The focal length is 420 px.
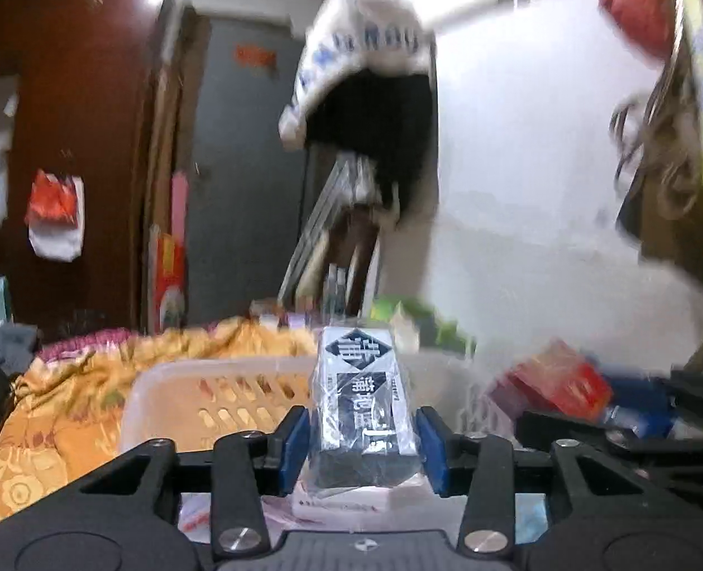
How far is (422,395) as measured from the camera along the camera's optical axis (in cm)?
37.1

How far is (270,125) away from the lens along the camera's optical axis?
2516mm

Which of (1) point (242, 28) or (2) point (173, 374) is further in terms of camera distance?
(1) point (242, 28)

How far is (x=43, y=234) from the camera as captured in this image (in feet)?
5.901

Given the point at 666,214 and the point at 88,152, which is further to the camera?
the point at 88,152

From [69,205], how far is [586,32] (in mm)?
2310

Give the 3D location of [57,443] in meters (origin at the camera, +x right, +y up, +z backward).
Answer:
(-0.627, -0.316, -0.669)

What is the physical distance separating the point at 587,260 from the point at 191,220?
2291 millimetres

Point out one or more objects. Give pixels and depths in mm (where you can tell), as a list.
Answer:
- red box (552, 389)
- black-and-white wrapped pack (362, 406): 138 mm
- yellow patterned blanket (83, 389): 864 mm
- white plastic basket (228, 400): 320 mm

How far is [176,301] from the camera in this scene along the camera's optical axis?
2.444 metres

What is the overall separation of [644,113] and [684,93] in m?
0.085

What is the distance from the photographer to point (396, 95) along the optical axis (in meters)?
1.275

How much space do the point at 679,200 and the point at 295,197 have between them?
2.498 meters

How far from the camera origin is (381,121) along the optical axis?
4.168 feet

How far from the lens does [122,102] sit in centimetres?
184.6

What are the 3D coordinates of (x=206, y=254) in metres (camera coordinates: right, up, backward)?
(-0.925, 0.207, -2.558)

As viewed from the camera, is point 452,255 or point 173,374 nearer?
point 173,374

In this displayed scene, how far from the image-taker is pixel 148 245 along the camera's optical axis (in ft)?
7.489
